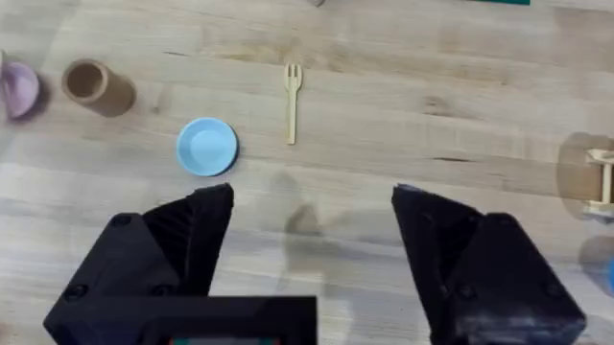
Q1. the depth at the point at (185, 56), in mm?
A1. 488 millimetres.

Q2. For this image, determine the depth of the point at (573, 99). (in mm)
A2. 473 millimetres.

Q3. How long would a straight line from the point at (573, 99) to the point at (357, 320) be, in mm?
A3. 412 millimetres.

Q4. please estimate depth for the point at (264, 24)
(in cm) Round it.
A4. 49 centimetres.

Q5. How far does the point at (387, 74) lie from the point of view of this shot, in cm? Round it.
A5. 48 centimetres.

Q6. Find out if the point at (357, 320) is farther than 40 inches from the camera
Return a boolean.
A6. False

